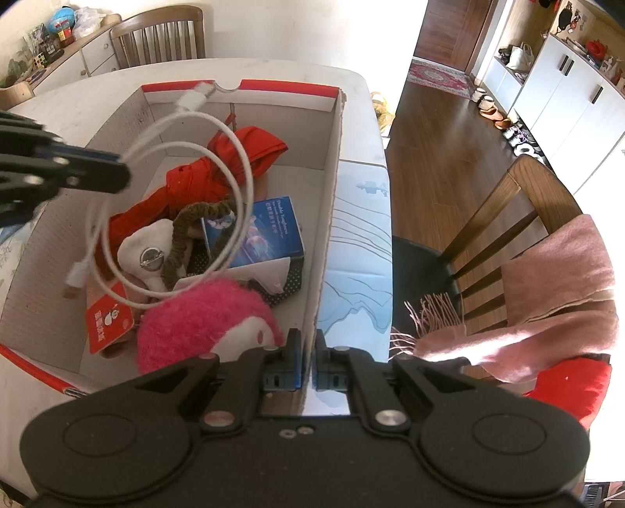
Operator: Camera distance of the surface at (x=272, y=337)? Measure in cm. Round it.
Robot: Depth: 17 centimeters.
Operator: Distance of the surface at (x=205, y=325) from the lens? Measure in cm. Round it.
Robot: 15 centimeters, roughly.
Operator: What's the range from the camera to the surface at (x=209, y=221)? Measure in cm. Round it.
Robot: It's about 22 centimeters away.
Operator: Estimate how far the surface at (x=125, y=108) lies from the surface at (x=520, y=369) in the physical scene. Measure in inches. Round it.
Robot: Around 24 inches.
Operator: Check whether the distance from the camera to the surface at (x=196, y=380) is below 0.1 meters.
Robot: yes
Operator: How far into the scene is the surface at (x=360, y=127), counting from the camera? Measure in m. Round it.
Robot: Roughly 0.37 meters.
